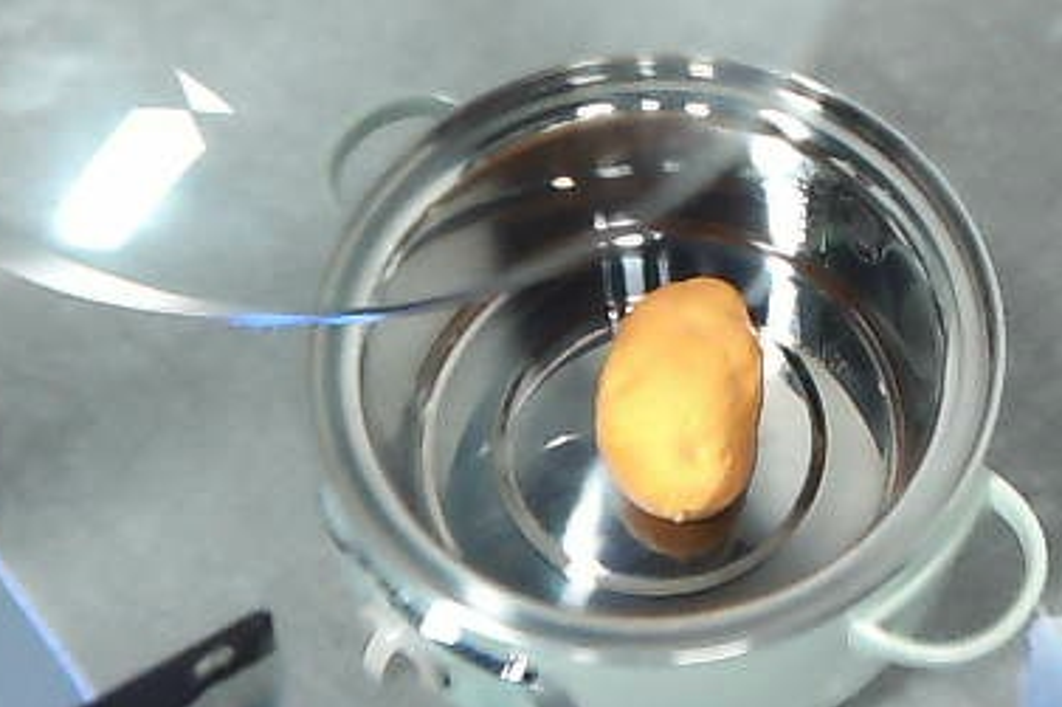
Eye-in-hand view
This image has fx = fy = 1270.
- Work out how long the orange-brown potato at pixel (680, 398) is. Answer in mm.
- Approximately 90 mm
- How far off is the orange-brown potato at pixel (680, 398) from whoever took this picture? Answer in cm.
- Approximately 44.9 cm
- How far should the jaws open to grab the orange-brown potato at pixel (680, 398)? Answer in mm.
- Approximately 59 mm
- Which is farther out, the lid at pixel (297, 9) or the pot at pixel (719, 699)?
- The lid
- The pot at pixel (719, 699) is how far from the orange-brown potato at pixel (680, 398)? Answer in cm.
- Approximately 10.6 cm
